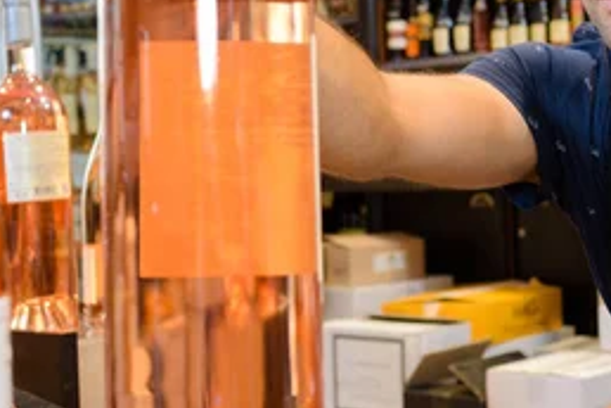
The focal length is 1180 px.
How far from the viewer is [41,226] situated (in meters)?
1.52

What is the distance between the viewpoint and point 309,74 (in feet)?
1.90

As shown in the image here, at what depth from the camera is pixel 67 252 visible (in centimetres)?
161

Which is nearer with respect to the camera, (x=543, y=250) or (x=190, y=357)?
(x=190, y=357)

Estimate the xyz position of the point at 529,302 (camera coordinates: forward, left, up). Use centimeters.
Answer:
(343, -66, -29)

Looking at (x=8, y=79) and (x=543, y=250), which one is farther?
(x=543, y=250)

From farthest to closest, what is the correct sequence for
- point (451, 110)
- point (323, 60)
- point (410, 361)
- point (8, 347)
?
point (410, 361)
point (451, 110)
point (323, 60)
point (8, 347)

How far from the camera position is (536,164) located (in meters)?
1.61

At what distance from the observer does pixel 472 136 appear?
1.49m

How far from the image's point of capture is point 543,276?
3.83 metres

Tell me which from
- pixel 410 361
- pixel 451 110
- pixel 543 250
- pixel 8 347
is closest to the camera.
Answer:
pixel 8 347

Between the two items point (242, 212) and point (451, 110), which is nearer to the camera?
point (242, 212)

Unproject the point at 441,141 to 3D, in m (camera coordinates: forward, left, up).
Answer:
(1.44, -0.17, 0.08)

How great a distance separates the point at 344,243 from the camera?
12.2 feet

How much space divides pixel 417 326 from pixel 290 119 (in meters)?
2.65

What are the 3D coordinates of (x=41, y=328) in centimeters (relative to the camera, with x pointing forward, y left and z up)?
(153, 33, -16)

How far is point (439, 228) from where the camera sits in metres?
4.18

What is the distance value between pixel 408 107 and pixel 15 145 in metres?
0.47

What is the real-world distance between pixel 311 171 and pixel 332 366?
2.76 meters

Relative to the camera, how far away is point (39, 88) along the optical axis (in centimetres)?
150

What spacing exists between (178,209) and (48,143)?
3.08 ft

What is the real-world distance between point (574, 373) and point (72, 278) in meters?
1.39

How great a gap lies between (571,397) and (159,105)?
2243 mm
